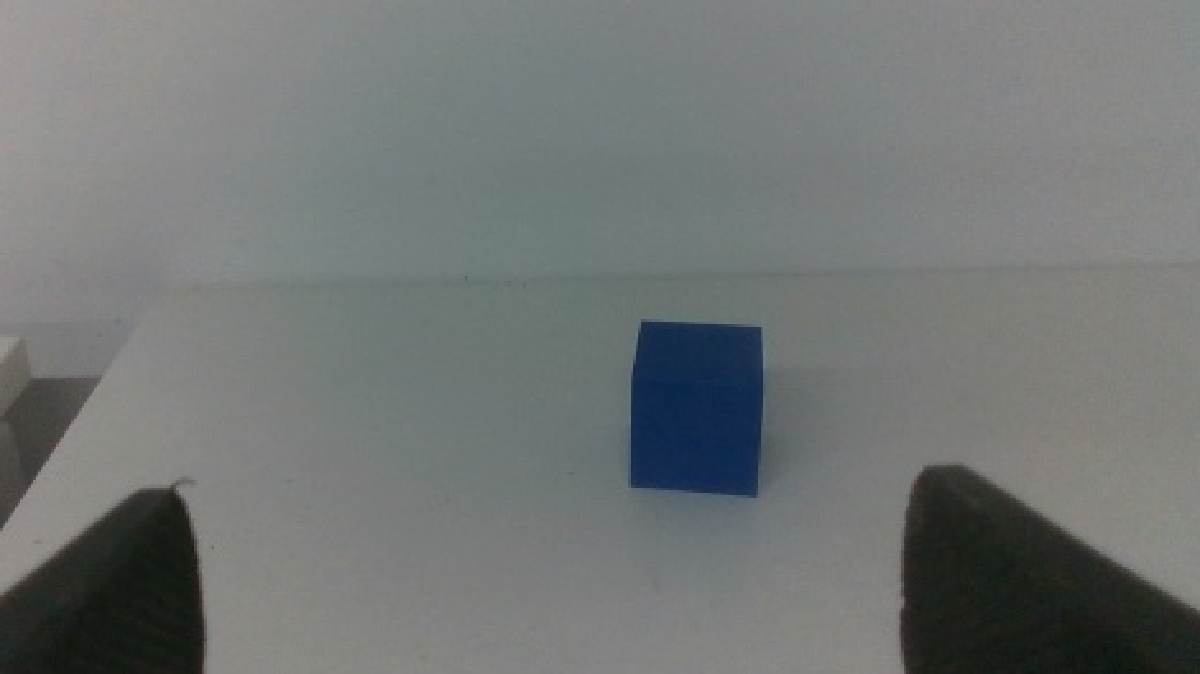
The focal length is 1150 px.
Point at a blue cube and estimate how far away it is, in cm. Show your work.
Position in the image: (698, 366)
Edges: (691, 487), (700, 324)
Size in pixels = √((700 − 691)² + (487 − 324)²) = 163 px
True size ≈ 6.7 cm
Distance = focal length × true size ÷ size in pixels = 1150 × 6.7 ÷ 163 = 47.3 cm
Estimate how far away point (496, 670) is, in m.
0.378
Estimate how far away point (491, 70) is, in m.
0.595
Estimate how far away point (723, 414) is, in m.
0.447
